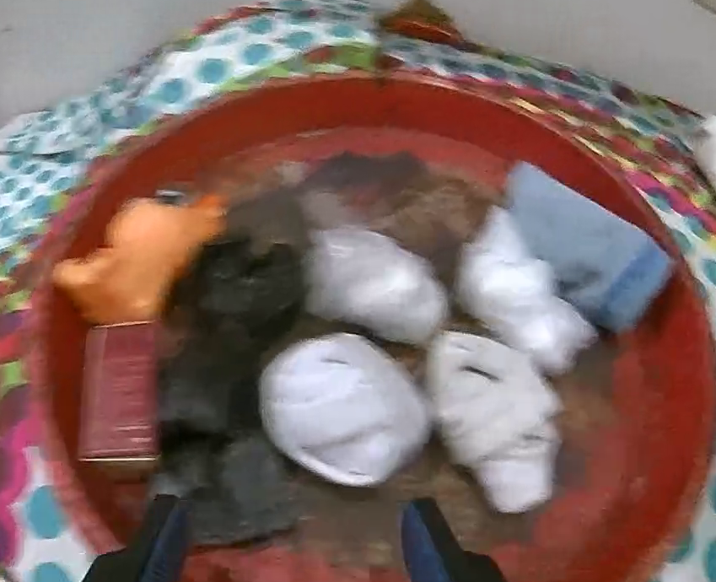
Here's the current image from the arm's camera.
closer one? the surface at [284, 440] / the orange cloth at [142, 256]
the surface at [284, 440]
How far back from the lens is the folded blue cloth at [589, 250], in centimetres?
around 23.7 centimetres
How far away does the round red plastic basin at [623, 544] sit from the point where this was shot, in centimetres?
around 17.4 centimetres
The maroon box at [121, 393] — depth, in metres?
around 0.182 metres
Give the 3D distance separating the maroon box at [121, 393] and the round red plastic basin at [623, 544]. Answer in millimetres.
around 212 millimetres
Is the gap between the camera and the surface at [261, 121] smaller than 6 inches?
nope
